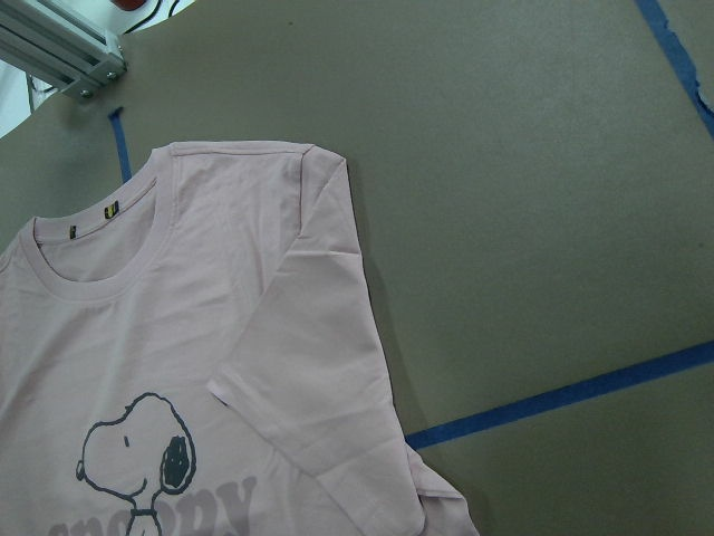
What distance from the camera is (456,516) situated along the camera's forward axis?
29.8cm

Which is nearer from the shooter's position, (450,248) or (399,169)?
(450,248)

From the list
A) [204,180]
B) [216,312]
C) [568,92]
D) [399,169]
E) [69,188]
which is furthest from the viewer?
[69,188]

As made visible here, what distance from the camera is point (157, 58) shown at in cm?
45.8

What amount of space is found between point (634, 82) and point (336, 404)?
0.267 meters

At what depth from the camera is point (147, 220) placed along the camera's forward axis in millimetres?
433

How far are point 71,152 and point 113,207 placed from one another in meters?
0.086

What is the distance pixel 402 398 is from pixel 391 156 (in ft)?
0.528

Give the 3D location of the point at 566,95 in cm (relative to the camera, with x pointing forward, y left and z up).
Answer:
(31.4, -12.6, 10.4)

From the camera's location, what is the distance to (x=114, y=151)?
1.517ft

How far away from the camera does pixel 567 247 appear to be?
299 millimetres

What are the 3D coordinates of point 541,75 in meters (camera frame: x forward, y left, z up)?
(0.322, -0.114, 0.119)

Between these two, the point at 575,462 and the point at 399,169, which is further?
the point at 399,169

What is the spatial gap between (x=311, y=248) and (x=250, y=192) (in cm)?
7.3

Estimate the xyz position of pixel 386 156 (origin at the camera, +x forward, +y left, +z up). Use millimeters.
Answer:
(356, -19, 75)

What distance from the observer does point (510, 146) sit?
0.322 metres

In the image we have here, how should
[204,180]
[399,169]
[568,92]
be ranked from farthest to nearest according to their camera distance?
[204,180] > [399,169] > [568,92]

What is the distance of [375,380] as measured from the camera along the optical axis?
330 mm

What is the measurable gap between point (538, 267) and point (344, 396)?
147mm

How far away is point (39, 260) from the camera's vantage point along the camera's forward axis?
0.479 m

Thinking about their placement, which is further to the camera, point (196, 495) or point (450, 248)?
point (196, 495)

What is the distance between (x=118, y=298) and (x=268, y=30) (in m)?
0.252

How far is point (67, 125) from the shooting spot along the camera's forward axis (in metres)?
0.493
